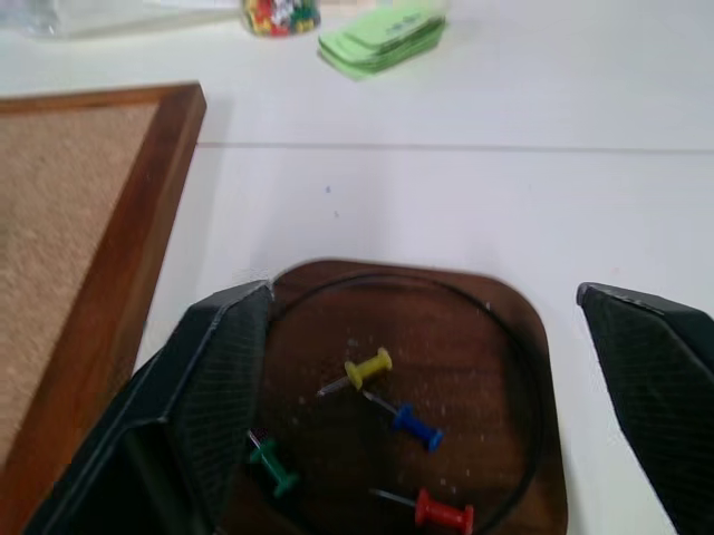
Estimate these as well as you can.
In the comparison between pixel (208, 164) and pixel (443, 17), the closer to the camera is pixel (208, 164).
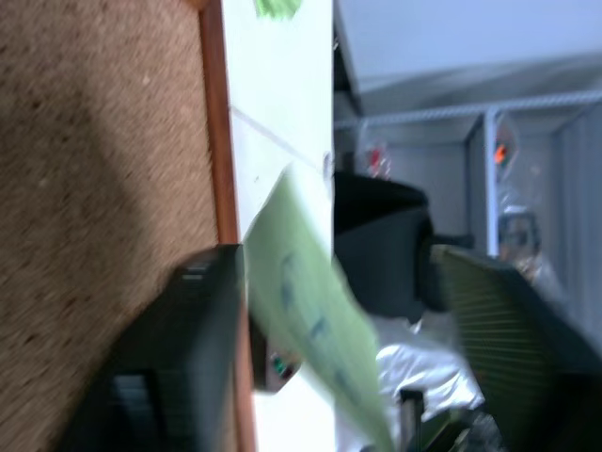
In the comparison between pixel (229, 333) and pixel (263, 111), the closer to the camera is pixel (229, 333).
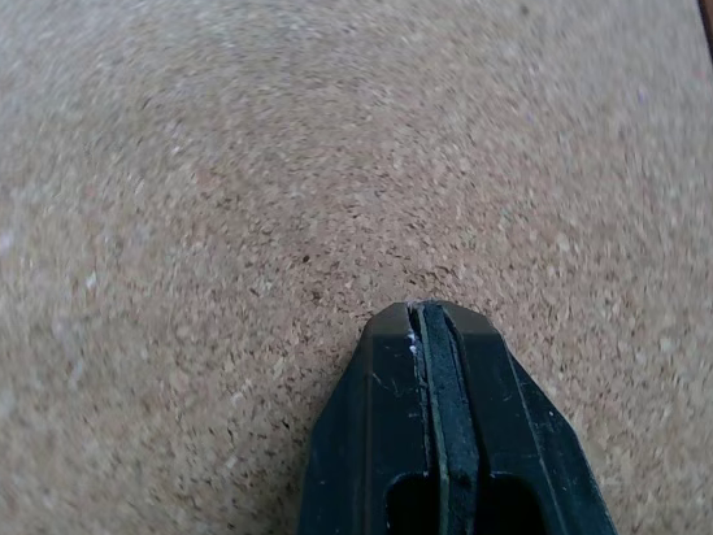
In the comparison between pixel (285, 386) and pixel (55, 125), the closer to the camera is pixel (285, 386).
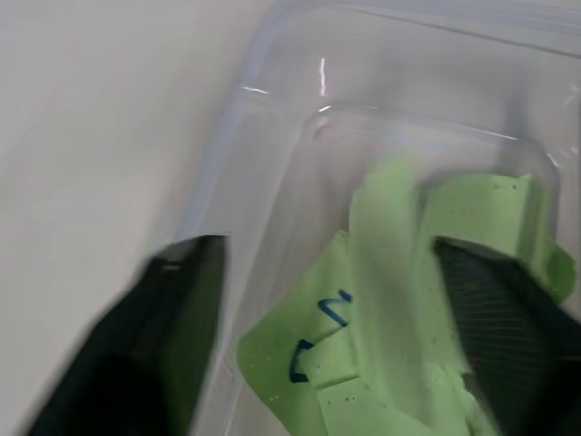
In the comparison between pixel (521, 275) and pixel (266, 276), the closer to the camera is pixel (521, 275).
